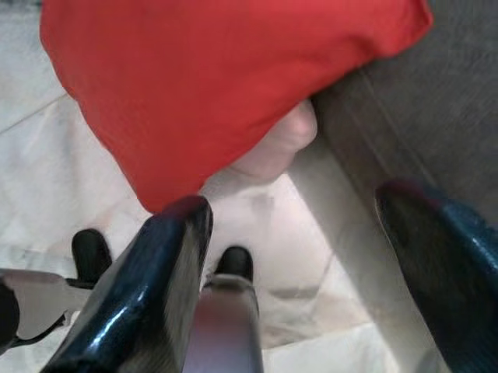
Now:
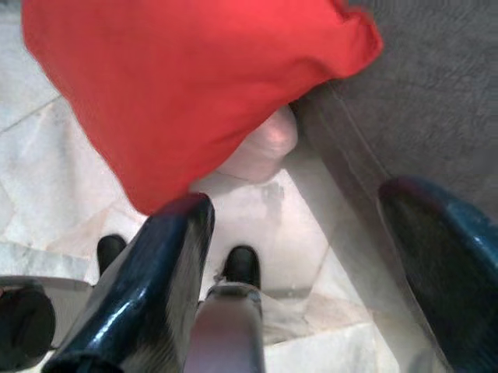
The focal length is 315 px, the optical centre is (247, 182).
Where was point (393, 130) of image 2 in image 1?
[426, 113]
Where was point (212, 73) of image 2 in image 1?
[256, 52]
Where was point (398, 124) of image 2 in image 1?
[431, 107]
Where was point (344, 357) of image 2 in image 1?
[352, 358]
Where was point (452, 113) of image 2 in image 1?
[486, 94]
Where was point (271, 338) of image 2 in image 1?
[279, 339]
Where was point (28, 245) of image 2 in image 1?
[27, 248]
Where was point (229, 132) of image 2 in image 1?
[262, 116]
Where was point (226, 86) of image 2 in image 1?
[268, 66]
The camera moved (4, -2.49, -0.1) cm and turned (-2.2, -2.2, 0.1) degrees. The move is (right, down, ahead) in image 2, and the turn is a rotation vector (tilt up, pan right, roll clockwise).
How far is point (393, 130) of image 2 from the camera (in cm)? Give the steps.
In image 1: (426, 113)
Lens distortion: small
Without the rotation = (426, 113) rotated by (2.2, 2.2, -0.1) degrees = (444, 98)
Disparity in x = 444 - 393 = 51 px
Pixels from centre = 444 - 247 = 197 px
Depth = (focal length * move right - pixels from centre * move ahead) / disparity = (315 * 4 - 197 * (-0.1)) / 51 = (1260 - (-19.7)) / 51 = 1279.7 / 51 = 25.1 cm
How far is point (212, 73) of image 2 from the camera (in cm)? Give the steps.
In image 1: (256, 52)
Lens distortion: small
Without the rotation = (256, 52) rotated by (2.2, 2.2, -0.1) degrees = (268, 37)
Disparity in x = 268 - 212 = 56 px
Pixels from centre = 268 - 247 = 21 px
Depth = (focal length * move right - pixels from centre * move ahead) / disparity = (315 * 4 - 21 * (-0.1)) / 56 = (1260 - (-2.1)) / 56 = 1262.1 / 56 = 22.5 cm
